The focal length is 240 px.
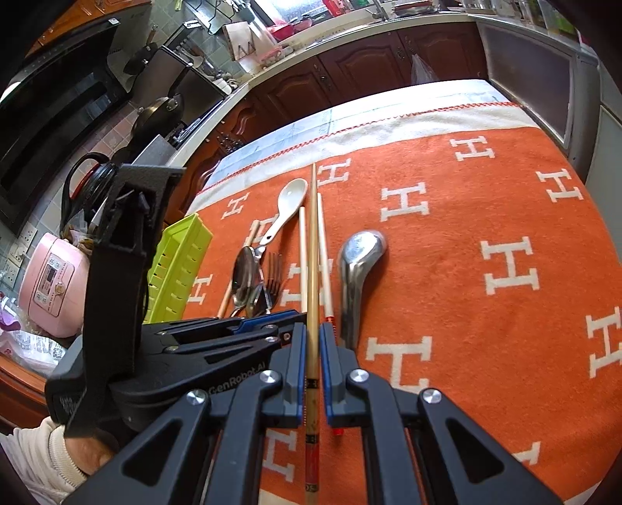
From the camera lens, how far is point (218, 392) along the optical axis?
3.11 inches

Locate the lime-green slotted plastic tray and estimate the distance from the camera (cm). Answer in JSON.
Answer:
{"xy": [179, 260], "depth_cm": 29.2}

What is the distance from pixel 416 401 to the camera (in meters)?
0.066

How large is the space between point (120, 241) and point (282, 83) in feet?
3.714

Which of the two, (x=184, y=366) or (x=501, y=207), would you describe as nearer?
(x=184, y=366)

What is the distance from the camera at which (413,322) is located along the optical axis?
0.151 m

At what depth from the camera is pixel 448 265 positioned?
156mm

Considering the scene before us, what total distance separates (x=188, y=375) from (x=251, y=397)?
0.027 metres

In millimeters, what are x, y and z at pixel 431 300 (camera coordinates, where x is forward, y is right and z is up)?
(151, 84, -23)

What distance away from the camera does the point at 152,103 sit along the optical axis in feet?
1.969

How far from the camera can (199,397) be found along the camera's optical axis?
2.53 inches

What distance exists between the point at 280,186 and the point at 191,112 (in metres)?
1.017

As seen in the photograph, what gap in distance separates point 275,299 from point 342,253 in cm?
8.0

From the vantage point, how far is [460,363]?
0.394 feet

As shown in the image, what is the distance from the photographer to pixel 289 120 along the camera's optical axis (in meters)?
1.016

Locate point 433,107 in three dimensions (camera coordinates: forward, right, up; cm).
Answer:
(26.3, 18.3, 24.3)

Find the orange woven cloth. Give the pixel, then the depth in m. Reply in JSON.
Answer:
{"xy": [485, 217], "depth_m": 0.155}

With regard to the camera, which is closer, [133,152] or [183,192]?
[183,192]

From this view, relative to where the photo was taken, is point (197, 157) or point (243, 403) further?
point (197, 157)
